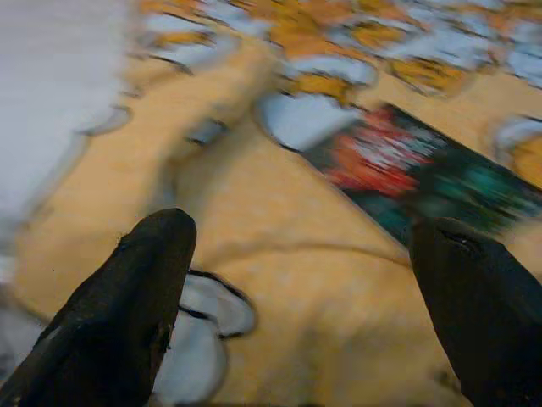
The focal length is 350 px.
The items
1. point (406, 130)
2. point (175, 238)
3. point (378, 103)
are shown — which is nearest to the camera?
point (175, 238)

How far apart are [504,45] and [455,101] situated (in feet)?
0.78

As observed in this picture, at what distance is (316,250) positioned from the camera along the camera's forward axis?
1.006 ft

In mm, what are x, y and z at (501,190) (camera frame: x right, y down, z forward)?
(215, -15, 327)

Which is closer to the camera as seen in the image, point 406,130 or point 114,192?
point 114,192

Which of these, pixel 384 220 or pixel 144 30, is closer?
pixel 384 220

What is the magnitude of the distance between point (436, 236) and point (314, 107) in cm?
38.2

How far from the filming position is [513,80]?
0.48 meters

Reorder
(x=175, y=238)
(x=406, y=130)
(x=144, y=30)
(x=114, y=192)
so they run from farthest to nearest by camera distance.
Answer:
(x=144, y=30), (x=406, y=130), (x=114, y=192), (x=175, y=238)

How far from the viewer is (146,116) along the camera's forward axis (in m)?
0.34

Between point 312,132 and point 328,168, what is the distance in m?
0.07

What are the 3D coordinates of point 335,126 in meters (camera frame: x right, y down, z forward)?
(0.073, -0.094, 0.413)

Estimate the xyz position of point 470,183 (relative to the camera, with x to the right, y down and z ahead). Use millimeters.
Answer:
(190, -22, 335)

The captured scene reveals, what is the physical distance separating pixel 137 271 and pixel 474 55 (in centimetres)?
64.3

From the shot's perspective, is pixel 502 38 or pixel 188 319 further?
pixel 502 38

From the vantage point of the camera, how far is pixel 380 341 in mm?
273

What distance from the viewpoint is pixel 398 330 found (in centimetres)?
27.1

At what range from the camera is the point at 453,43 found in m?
0.58

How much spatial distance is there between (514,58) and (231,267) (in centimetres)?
55.2

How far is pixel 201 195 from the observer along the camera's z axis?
1.151ft

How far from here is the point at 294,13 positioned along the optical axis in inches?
28.55

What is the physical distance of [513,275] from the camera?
68 mm

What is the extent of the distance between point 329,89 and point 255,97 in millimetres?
116
